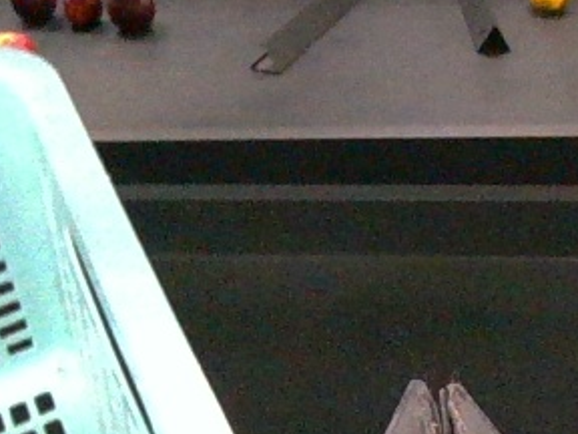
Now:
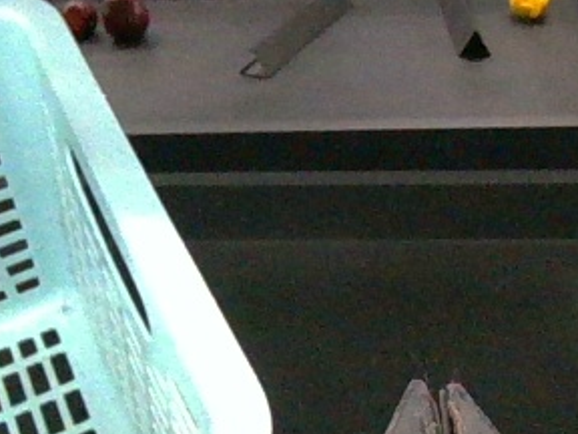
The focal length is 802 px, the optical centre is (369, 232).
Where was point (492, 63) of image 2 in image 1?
[512, 59]
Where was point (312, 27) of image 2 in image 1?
[324, 18]
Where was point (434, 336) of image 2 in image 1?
[456, 365]
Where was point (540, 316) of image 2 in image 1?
[567, 343]
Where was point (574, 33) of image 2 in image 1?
out of view
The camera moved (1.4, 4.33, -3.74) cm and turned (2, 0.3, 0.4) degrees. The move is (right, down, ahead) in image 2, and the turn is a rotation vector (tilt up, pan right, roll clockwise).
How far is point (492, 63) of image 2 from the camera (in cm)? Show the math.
Same point in image 1: (512, 59)
Lens distortion: small
Without the rotation = (512, 59) rotated by (-2, -0.3, -0.4) degrees = (506, 87)
Shift in y = 87 − 63 = 24 px
Pixels from centre = 87 − 232 = -145 px
Depth = (focal length × move down − pixels from centre × move ahead) ÷ shift = (802 × 4.33 − (-145) × (-3.74)) ÷ 24 = (3472.66 − 542.3) ÷ 24 = 2930.36 ÷ 24 = 122.1 cm
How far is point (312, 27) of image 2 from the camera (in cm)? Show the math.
Same point in image 1: (324, 18)
Lens distortion: small
Without the rotation = (324, 18) rotated by (-2, -0.3, -0.4) degrees = (319, 48)
Shift in y = 48 − 27 = 21 px
Pixels from centre = 48 − 232 = -184 px
Depth = (focal length × move down − pixels from centre × move ahead) ÷ shift = (802 × 4.33 − (-184) × (-3.74)) ÷ 21 = (3472.66 − 688.16) ÷ 21 = 2784.5 ÷ 21 = 132.6 cm
